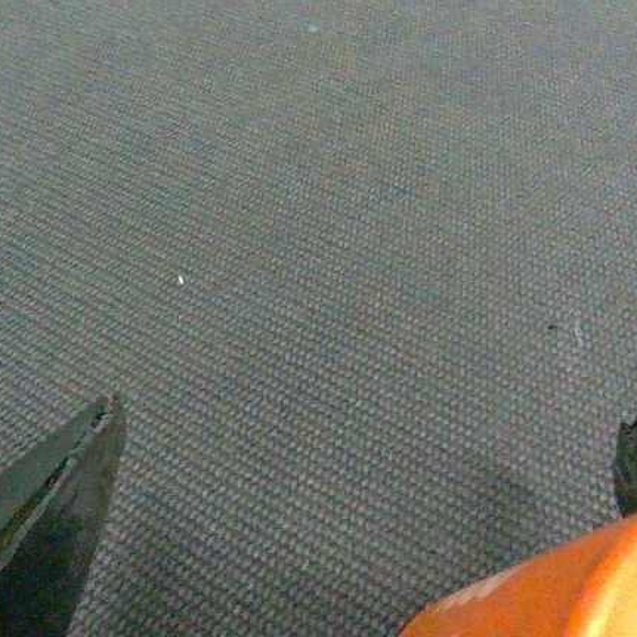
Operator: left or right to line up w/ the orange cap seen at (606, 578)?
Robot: Right.
